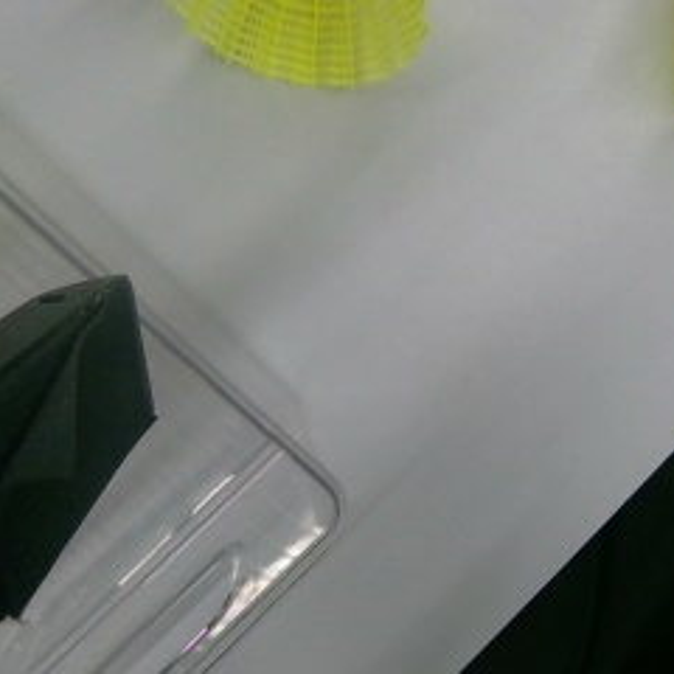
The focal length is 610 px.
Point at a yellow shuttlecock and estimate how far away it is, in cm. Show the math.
Pixel: (315, 43)
Endpoints: (209, 43), (419, 43)
Apparent span = 419 − 209 = 210 px
Actual span ≈ 6.1 cm
Depth = focal length × actual span / apparent span = 610 × 6.1 / 210 = 17.7 cm
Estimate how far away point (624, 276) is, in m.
0.227
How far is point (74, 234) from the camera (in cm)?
17.4
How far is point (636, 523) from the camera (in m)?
0.312
